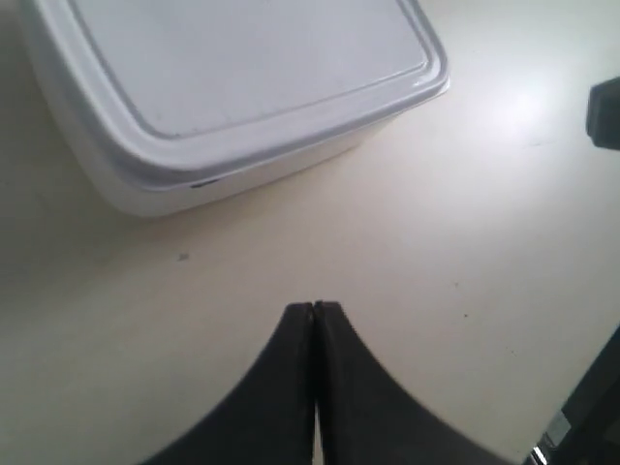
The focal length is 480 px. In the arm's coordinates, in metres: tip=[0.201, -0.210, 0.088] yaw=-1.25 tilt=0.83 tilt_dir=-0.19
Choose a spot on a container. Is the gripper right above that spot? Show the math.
Container: pixel (243, 68)
Going straight down, the gripper lands at: (197, 356)
Offset right in the picture ≈ -0.016 m (as if seen from straight overhead; perspective puts the point's pixel right of the landing spot)
Offset up in the picture ≈ 0.089 m
Picture right, in the arm's axes = (cos(yaw), sin(yaw)) = (cos(-1.25), sin(-1.25)) = (0.315, -0.949)
Picture up, in the arm's axes = (-sin(yaw), cos(yaw)) = (0.949, 0.315)
Move = offset right × picture right + offset up × picture up = -0.016 × (0.315, -0.949) + 0.089 × (0.949, 0.315) = (0.079, 0.043) m
Goal = tip + move = (0.201, -0.210) + (0.079, 0.043) = (0.280, -0.167) m
Length of the move = √(0.079² + 0.043²) = 0.090 m
Lined up (within 0.02 m)? 0.090 ≥ 0.02, so no
